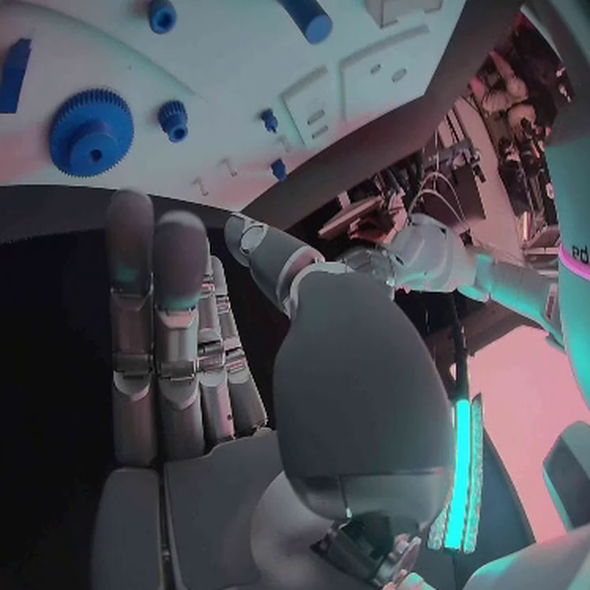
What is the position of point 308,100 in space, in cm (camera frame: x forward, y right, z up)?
(19.4, 1.8, 16.6)

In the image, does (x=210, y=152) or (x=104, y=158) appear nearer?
(x=104, y=158)

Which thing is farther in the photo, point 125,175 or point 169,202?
point 169,202

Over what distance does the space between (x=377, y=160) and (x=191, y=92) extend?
54.5 centimetres

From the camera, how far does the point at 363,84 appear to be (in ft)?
0.658

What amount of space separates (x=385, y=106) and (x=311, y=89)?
0.159 m

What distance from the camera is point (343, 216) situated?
158.4 cm

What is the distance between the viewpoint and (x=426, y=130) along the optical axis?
0.453m

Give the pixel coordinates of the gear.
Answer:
(92, 131)

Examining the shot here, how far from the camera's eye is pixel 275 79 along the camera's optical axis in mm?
158

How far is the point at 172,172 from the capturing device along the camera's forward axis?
0.634ft

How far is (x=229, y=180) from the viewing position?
0.904 ft

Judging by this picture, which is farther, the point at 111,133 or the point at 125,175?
the point at 125,175

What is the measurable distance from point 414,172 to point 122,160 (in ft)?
3.138

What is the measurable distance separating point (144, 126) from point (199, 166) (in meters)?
0.090

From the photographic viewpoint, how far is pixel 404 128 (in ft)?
1.335

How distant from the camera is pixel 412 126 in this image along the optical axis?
1.351 ft

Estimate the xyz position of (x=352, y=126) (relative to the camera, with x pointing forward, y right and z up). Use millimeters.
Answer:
(293, 94, 209)
